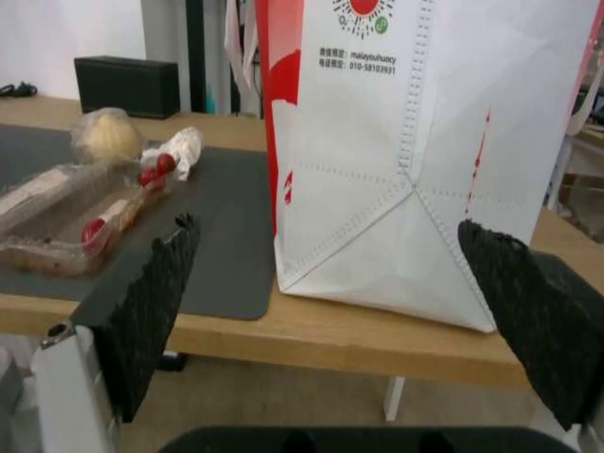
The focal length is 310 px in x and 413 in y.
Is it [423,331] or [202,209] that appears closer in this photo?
[423,331]

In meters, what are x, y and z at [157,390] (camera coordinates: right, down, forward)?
(-0.535, 0.454, 1.126)

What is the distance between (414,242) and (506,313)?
15.9 centimetres

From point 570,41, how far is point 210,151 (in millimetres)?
540

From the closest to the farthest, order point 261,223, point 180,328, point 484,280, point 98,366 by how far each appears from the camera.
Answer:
point 98,366 → point 484,280 → point 180,328 → point 261,223

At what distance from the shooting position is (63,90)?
87.2cm

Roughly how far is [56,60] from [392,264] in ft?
3.376

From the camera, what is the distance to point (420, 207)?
9.60 inches

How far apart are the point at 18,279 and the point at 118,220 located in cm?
9.1

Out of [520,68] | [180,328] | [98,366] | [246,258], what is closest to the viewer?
[98,366]

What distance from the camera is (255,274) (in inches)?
12.69

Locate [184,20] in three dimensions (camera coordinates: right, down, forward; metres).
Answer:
(-0.392, -0.513, 1.013)

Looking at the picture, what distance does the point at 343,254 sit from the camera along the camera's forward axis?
268mm

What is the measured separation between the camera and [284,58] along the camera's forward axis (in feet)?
0.829

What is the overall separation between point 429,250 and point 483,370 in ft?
0.306

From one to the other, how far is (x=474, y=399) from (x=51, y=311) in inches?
55.52

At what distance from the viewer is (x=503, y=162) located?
0.226 metres

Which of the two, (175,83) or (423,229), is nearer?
(423,229)

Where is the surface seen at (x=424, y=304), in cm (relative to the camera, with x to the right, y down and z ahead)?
(10.7, 5.2, 26.9)

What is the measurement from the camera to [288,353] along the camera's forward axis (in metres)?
0.265

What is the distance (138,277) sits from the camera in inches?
3.24

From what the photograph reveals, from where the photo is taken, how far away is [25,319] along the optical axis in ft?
0.883

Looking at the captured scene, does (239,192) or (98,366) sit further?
(239,192)
